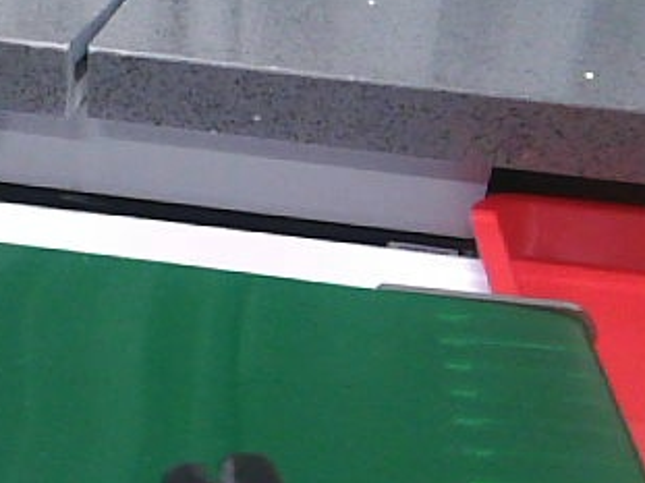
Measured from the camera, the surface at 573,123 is 0.521 meters away.
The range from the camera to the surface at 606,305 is 0.531 meters.
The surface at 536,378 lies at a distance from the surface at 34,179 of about 0.338 meters.
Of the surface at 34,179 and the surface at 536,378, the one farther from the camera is the surface at 34,179.
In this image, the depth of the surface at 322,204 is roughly 0.567 meters.
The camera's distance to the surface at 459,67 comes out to 0.552 meters.
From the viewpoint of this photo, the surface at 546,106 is 0.518 meters away.
